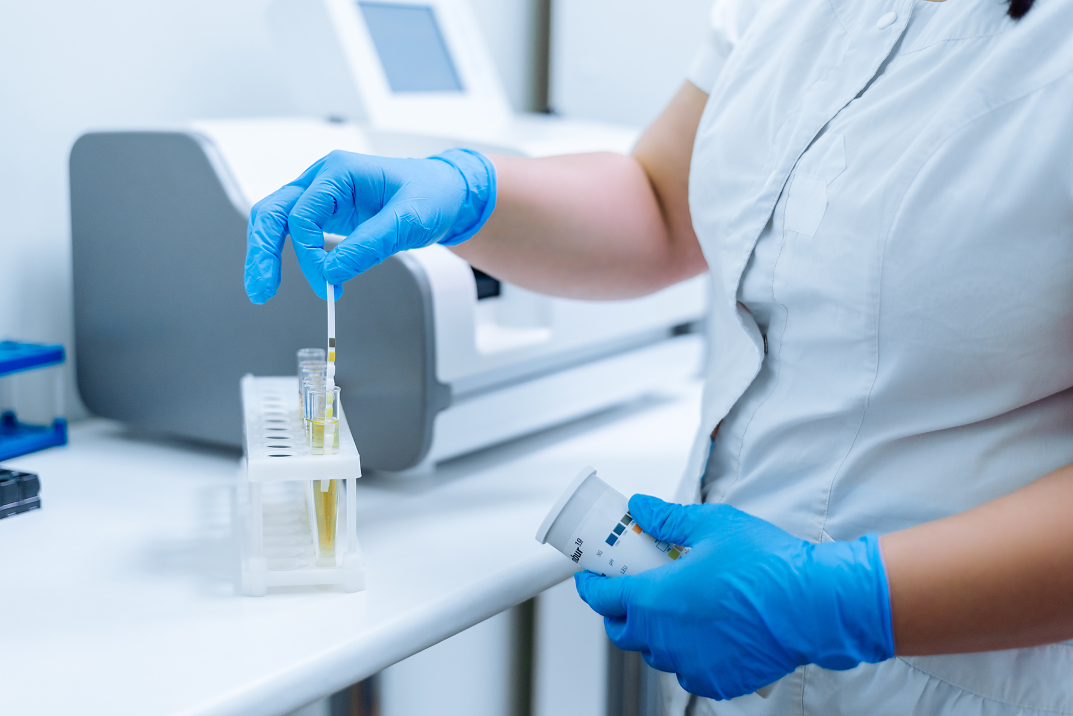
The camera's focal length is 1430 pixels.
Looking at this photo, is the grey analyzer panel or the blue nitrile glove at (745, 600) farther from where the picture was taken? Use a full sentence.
Of the grey analyzer panel and the blue nitrile glove at (745, 600), the one with the larger depth is the grey analyzer panel.
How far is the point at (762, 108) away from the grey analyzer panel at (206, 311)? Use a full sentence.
Going straight from the point at (762, 108) to the grey analyzer panel at (206, 311) covers 48.8 centimetres.
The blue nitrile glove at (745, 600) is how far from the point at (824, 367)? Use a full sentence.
The point at (824, 367) and the blue nitrile glove at (745, 600) sit about 16.6 centimetres from each other.
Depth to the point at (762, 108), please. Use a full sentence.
Relative to the camera, the point at (762, 108) sits at a depth of 98.8 centimetres.
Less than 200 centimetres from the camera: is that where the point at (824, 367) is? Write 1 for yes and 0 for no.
1
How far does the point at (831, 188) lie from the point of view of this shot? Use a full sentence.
The depth of the point at (831, 188) is 90.7 centimetres.
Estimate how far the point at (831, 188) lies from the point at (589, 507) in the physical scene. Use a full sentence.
The real-world distance between the point at (589, 507) and the point at (831, 188) is approximately 25.3 centimetres.
